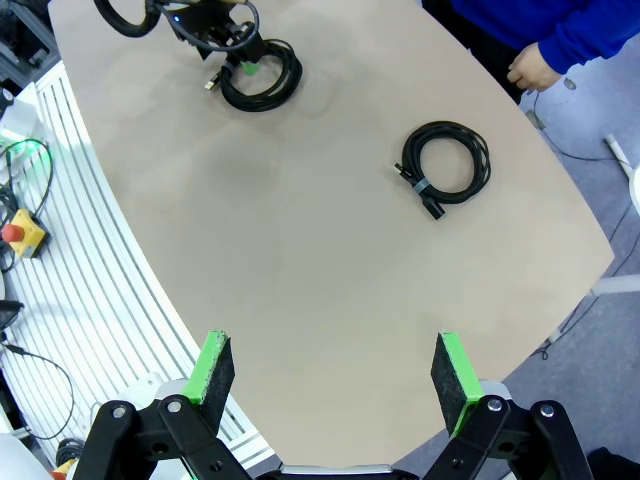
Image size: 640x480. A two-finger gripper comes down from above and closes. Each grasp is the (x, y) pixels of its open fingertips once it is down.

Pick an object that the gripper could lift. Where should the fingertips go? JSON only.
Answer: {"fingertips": [[406, 130], [431, 151]]}

